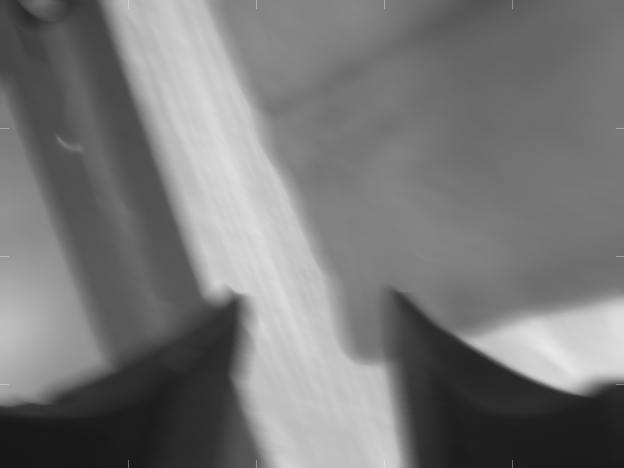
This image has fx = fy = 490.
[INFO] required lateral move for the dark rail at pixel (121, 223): left
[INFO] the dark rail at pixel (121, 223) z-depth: 0.332 m
